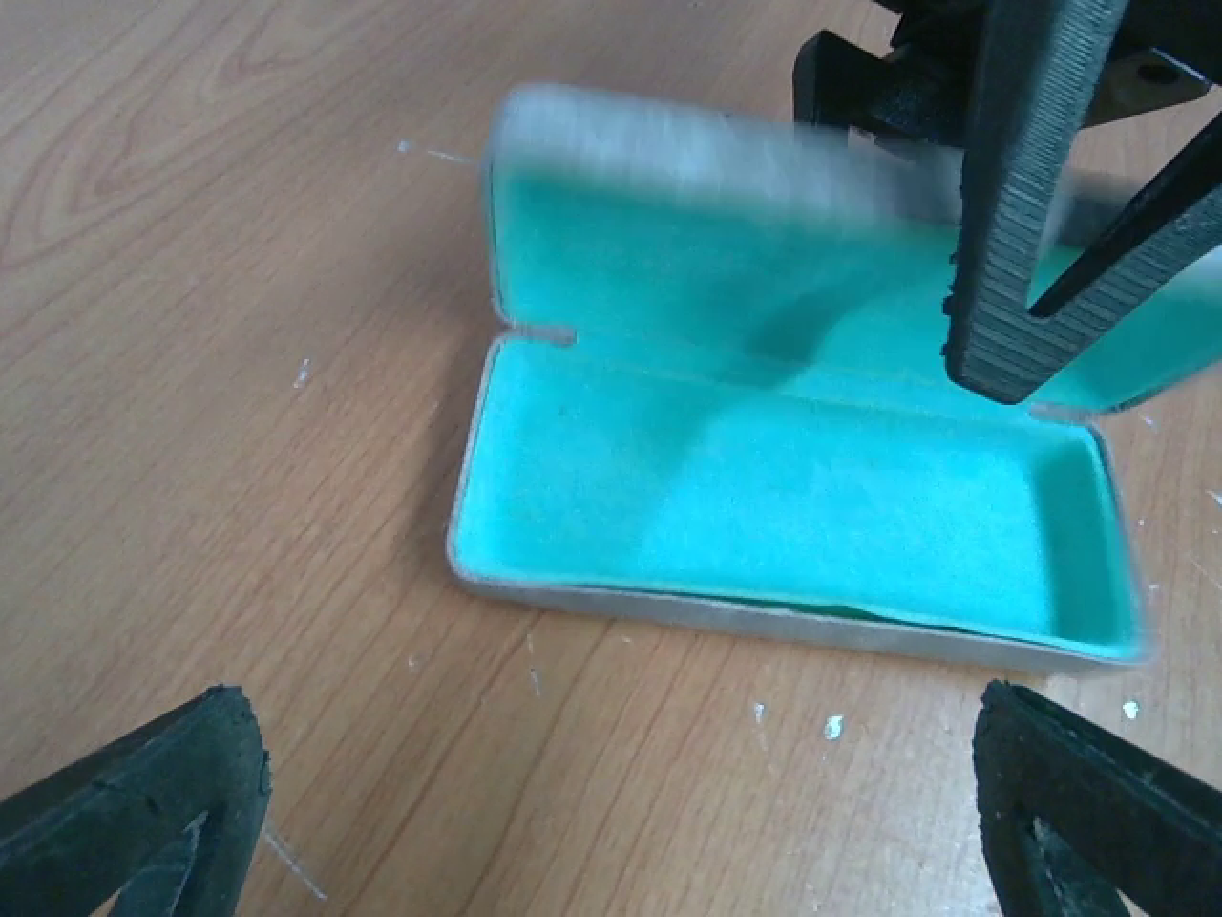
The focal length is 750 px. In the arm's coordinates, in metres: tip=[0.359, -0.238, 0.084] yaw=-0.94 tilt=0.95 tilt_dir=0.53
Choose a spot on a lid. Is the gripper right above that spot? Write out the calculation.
Lid: pixel (669, 228)
Spot straight below the gripper: (566, 791)
Offset right in the image ≈ 0.012 m
Offset up in the image ≈ 0.098 m
Image right, in the arm's axes = (cos(yaw), sin(yaw)) = (cos(-0.94), sin(-0.94)) = (0.590, -0.808)
Image up, in the arm's axes = (-sin(yaw), cos(yaw)) = (0.808, 0.590)
Move = offset right × image right + offset up × image up = 0.012 × (0.590, -0.808) + 0.098 × (0.808, 0.590) = (0.086, 0.048) m
New position = tip + move = (0.359, -0.238) + (0.086, 0.048) = (0.445, -0.190) m
Distance to move = √(0.086² + 0.048²) = 0.098 m
Lined up (within 0.02 m)? 0.098 ≥ 0.02, so no
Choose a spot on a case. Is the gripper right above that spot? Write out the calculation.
Case: pixel (728, 438)
Spot straight below the gripper: (566, 791)
Offset right in the image ≈ 0.039 m
Offset up in the image ≈ 0.086 m
Image right, in the arm's axes = (cos(yaw), sin(yaw)) = (cos(-0.94), sin(-0.94)) = (0.590, -0.808)
Image up, in the arm's axes = (-sin(yaw), cos(yaw)) = (0.808, 0.590)
Move = offset right × image right + offset up × image up = 0.039 × (0.590, -0.808) + 0.086 × (0.808, 0.590) = (0.092, 0.019) m
New position = tip + move = (0.359, -0.238) + (0.092, 0.019) = (0.451, -0.219) m
Distance to move = √(0.092² + 0.019²) = 0.094 m
Lined up (within 0.02 m)? 0.094 ≥ 0.02, so no
